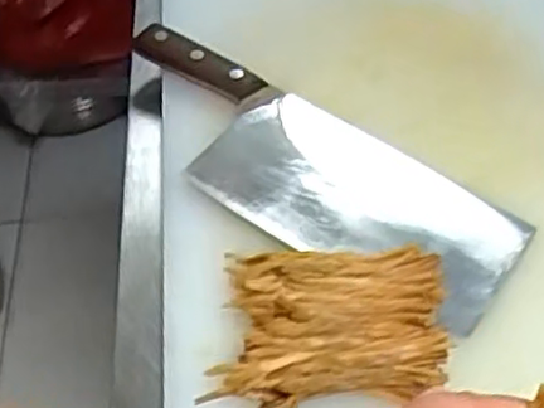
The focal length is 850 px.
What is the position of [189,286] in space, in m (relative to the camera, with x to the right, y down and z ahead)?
(-0.054, 0.054, 0.568)

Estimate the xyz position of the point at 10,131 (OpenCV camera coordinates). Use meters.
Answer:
(-0.524, -0.147, 1.734)

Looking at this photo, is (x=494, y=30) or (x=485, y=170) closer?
(x=485, y=170)

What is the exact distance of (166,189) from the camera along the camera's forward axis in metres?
0.623

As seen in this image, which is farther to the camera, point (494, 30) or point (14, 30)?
point (14, 30)

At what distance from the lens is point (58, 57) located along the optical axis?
1586 millimetres

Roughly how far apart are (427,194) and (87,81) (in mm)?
1200

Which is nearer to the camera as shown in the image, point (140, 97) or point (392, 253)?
point (392, 253)

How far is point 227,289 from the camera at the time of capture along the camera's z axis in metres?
0.551

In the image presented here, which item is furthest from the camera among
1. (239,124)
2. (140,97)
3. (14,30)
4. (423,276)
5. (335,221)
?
(14,30)

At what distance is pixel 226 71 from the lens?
0.661m

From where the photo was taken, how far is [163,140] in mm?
656

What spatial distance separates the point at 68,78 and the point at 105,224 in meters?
0.288

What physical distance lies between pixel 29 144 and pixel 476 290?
136.6cm

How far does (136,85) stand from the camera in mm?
708

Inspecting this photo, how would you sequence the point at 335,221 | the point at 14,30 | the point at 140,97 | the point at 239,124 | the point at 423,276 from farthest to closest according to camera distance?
1. the point at 14,30
2. the point at 140,97
3. the point at 239,124
4. the point at 335,221
5. the point at 423,276

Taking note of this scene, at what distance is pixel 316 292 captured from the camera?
517 millimetres

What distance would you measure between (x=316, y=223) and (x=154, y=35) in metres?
0.222

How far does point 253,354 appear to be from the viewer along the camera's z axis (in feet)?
1.637

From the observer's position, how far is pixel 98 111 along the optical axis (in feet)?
5.663

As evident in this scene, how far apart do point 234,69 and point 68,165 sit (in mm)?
1132

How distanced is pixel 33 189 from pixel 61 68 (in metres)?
0.254

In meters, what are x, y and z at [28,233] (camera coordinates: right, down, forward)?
(-0.467, 0.056, 1.662)
